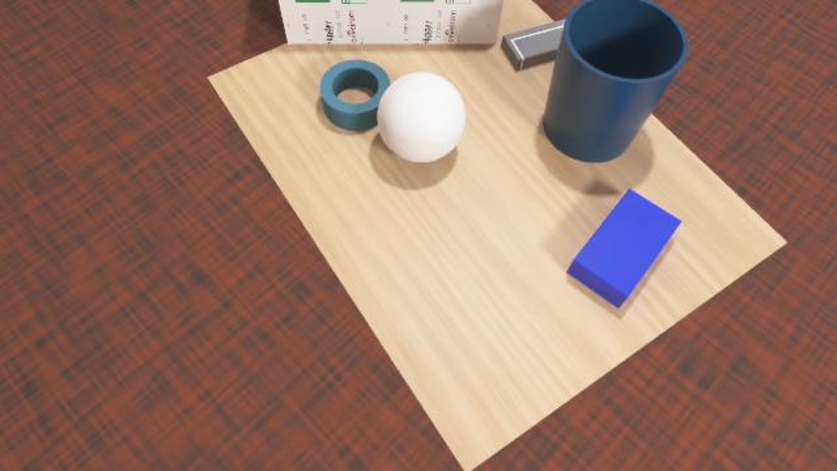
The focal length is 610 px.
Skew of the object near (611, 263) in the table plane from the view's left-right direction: 51 degrees
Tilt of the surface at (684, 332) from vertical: 90 degrees
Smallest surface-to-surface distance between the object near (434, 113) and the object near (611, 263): 10.1 centimeters
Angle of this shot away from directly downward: 29 degrees
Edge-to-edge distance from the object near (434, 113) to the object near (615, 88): 5.7 centimeters
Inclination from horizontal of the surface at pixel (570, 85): 87 degrees
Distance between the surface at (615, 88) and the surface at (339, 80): 18.7 centimeters
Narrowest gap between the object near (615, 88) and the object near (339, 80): 10.6 centimeters
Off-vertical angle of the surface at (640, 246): 90 degrees
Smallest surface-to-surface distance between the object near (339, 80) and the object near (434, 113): 0.6 centimeters
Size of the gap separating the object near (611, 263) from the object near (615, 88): 3.1 centimeters
